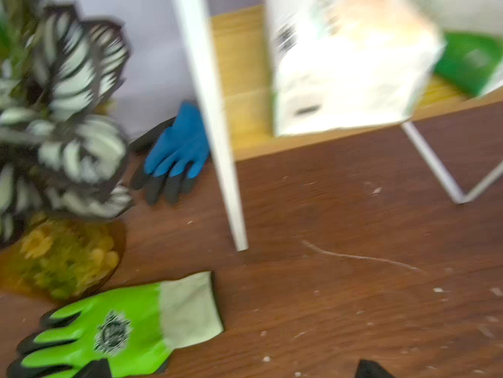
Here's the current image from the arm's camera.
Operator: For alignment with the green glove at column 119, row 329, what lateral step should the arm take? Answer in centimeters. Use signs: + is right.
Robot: -11.7
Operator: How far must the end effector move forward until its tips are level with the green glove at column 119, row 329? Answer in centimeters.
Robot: 13.6
